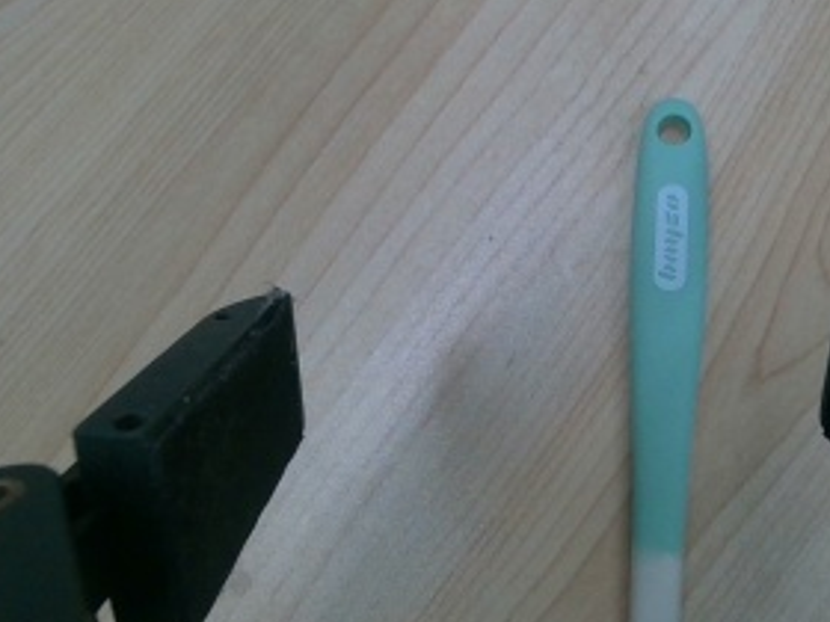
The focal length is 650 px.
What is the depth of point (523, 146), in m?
0.164
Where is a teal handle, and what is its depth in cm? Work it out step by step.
Position in the image: (674, 176)
Opposite edges: (669, 102), (669, 552)
Size in the image = 552 - 102 = 450 px
True size: about 10.4 cm
Depth = focal length * true size / size in the image = 650 * 10.4 / 450 = 15.0 cm
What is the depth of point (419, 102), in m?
0.168
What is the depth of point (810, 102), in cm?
15.7
